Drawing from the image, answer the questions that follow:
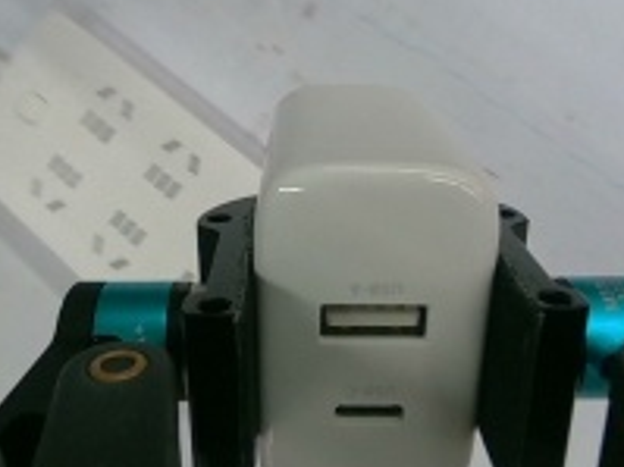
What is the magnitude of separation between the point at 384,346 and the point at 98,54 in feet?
0.84

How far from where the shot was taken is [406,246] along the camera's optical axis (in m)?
0.09

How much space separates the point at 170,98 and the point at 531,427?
24.1cm

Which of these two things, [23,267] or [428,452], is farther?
[23,267]

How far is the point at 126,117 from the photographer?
295 mm

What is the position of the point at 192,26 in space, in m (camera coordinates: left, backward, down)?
(0.058, -0.324, -0.100)

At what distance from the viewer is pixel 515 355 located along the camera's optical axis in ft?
0.28

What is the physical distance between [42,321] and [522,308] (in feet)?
0.95

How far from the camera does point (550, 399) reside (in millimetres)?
82

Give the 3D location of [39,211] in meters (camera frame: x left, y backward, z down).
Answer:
(0.122, -0.300, -0.010)

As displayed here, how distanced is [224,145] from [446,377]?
0.684 feet

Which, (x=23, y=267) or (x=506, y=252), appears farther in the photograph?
(x=23, y=267)

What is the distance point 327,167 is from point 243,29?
0.834ft

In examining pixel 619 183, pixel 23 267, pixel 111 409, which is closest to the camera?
pixel 111 409

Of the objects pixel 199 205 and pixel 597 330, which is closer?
pixel 597 330

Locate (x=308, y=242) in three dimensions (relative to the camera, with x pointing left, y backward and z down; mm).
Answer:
(0, -85, 1)

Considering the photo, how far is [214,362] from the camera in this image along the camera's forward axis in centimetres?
8.0

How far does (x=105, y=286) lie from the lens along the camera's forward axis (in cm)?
8.9

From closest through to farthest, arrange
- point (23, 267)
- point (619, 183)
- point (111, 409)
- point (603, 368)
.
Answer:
point (111, 409) → point (603, 368) → point (619, 183) → point (23, 267)

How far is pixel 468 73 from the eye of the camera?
0.29 meters

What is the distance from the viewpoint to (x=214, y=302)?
81mm

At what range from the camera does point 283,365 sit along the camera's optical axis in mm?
91

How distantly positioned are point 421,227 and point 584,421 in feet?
0.72
